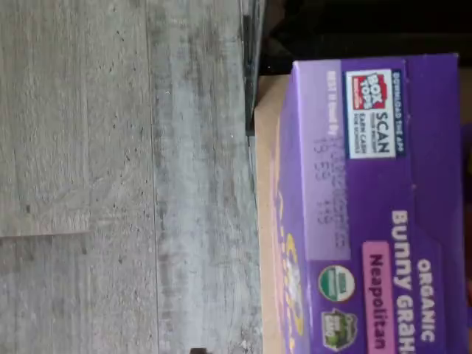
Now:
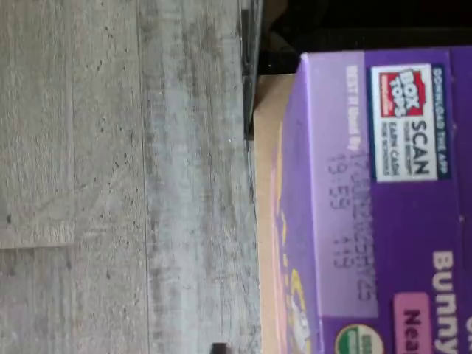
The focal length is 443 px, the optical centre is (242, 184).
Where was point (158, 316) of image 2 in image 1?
[167, 298]
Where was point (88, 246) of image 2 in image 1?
[101, 234]
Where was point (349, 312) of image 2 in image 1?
[329, 256]
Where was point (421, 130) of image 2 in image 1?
[383, 119]
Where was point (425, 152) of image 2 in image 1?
[387, 136]
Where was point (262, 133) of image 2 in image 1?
[262, 129]
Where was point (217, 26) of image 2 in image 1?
[221, 31]
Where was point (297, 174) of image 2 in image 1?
[291, 156]
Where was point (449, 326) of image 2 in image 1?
[405, 266]
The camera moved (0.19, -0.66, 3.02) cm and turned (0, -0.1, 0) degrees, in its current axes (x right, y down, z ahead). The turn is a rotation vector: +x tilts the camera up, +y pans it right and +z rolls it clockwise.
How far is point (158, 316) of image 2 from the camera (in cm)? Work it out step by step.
In image 1: (167, 298)
Lens distortion: small
With the camera's turn undone = (167, 298) rotated by (0, 0.1, 0) degrees = (168, 298)
Disparity in y = 298 - 316 = -18 px
Pixels from centre = 298 - 184 = 114 px
Depth = (focal length * move down - pixels from centre * move ahead) / disparity = (443 * (-0.66) - 114 * 3.02) / (-18) = (-292.38 - 344.28) / (-18) = -636.66 / (-18) = 35.4 cm
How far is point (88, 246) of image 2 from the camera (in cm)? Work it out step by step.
In image 1: (101, 234)
Lens distortion: small
With the camera's turn undone = (101, 234) rotated by (0, 0.1, 0) degrees = (102, 234)
Disparity in x = 102 - 88 = 14 px
Pixels from centre = 102 - 242 = -140 px
Depth = (focal length * move right - pixels from centre * move ahead) / disparity = (443 * 0.19 - (-140) * 3.02) / 14 = (84.17 - (-422.8)) / 14 = 506.97 / 14 = 36.2 cm
